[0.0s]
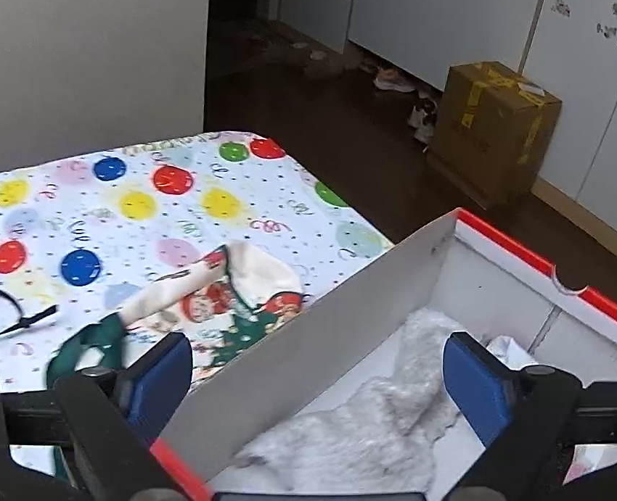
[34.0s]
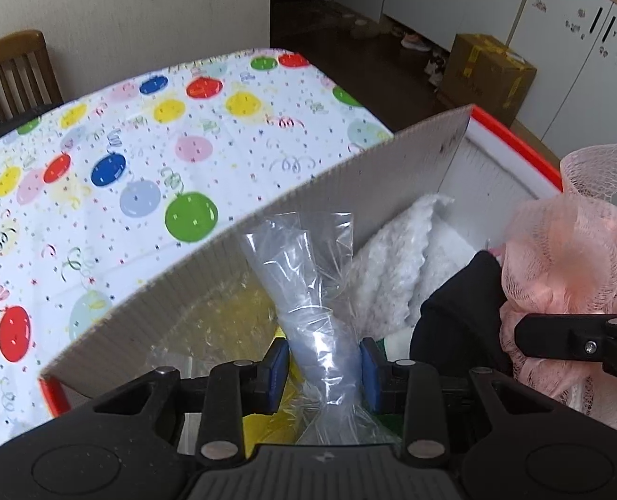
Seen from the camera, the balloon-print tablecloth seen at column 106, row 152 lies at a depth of 11.9 in.
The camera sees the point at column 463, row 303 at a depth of 5.7 in.
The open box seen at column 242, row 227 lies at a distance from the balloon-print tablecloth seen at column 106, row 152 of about 10.3 in.
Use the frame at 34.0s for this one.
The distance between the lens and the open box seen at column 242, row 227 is 5.2 in.
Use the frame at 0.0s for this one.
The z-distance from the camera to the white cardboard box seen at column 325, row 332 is 12.6 in.
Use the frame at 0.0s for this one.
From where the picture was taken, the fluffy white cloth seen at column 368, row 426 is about 12.5 in away.
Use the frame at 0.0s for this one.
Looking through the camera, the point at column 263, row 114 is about 85.7 in away.
